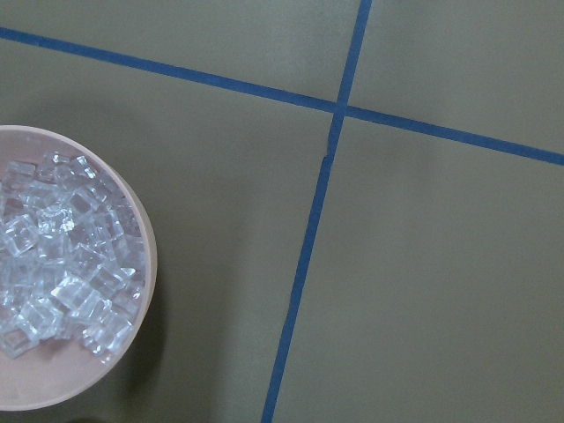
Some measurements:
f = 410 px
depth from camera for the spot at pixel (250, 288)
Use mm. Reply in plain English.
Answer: Measured from the camera, the spot at pixel (250, 288) is 378 mm away.
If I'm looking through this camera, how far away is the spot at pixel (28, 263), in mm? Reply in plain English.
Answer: The spot at pixel (28, 263) sits 327 mm from the camera.
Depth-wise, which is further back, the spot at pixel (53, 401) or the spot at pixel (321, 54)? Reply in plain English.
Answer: Seen from the camera, of the spot at pixel (53, 401) and the spot at pixel (321, 54) the further one is the spot at pixel (321, 54).
